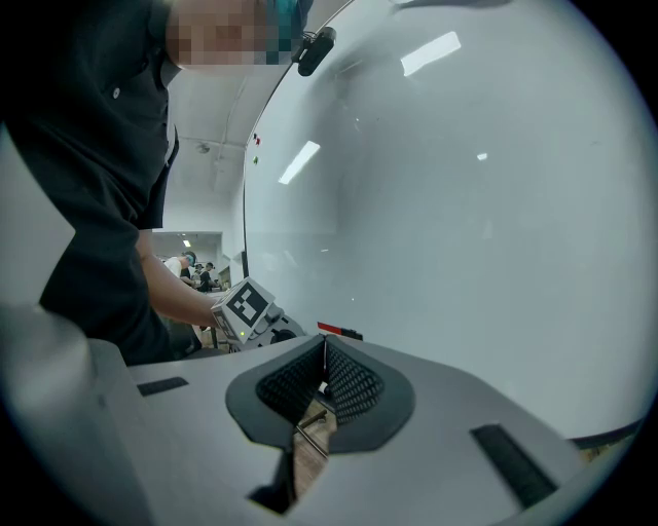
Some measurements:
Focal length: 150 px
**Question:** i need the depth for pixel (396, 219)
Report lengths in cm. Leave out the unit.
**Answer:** 14.7

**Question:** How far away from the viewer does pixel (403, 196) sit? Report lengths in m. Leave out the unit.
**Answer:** 0.139

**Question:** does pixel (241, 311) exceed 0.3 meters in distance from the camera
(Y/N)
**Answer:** N.

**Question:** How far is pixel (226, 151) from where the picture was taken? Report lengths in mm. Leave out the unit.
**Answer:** 1812

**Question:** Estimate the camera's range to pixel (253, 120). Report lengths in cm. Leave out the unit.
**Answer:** 148.0

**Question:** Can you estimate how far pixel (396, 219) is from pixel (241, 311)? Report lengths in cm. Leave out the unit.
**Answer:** 22.2

